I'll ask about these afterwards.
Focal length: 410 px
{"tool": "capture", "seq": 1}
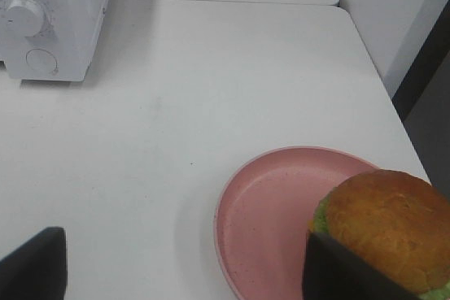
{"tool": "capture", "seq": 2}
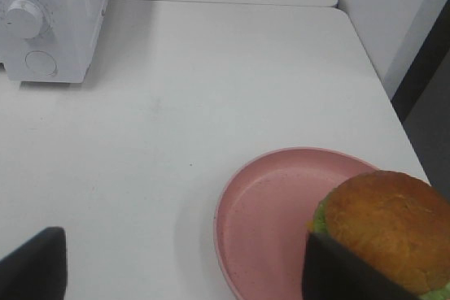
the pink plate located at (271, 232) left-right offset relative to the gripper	0.08 m to the right
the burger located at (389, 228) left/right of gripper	right
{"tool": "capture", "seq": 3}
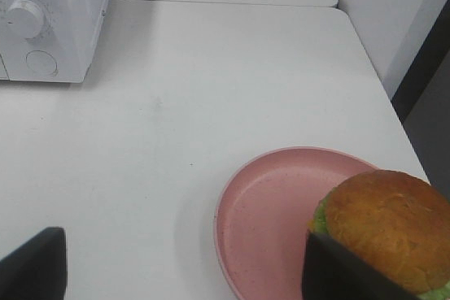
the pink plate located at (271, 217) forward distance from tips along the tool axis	0.25 m
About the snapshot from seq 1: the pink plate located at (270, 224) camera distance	0.40 m
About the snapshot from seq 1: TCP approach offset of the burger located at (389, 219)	0.16 m
